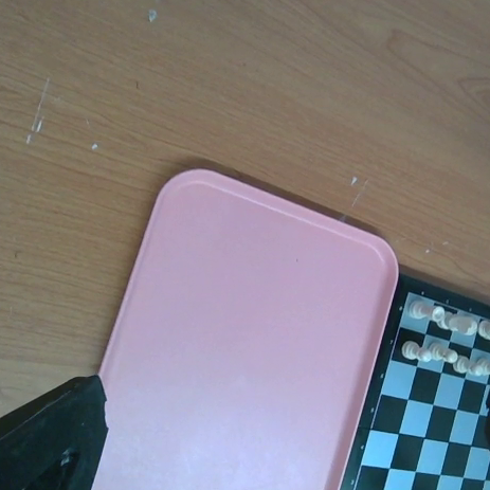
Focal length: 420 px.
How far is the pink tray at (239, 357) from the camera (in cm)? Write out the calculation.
Physical span ≈ 21.8 cm
Opposite edges: (114, 327), (363, 397)
Span in pixels = sqrt((363 - 114)^2 + (397 - 327)^2) = 259 px
Depth = focal length * physical span / span in pixels = 420 * 21.8 / 259 = 35.4 cm
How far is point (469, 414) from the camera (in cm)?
41.4
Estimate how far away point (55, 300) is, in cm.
28.2
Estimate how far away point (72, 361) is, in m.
0.287
